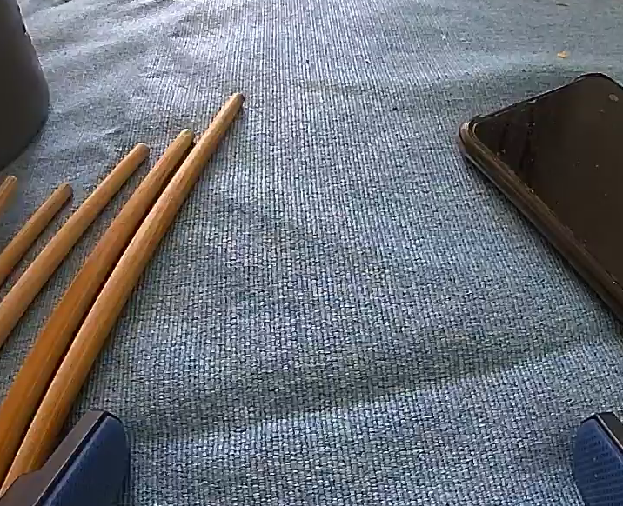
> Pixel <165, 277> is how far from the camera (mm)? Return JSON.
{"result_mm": 141}
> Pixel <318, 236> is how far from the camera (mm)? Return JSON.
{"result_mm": 147}
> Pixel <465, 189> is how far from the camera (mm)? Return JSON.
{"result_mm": 154}
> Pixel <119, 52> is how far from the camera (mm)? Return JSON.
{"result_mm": 212}
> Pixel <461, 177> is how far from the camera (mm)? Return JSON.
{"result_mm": 157}
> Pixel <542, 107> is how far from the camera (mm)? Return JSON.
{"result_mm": 166}
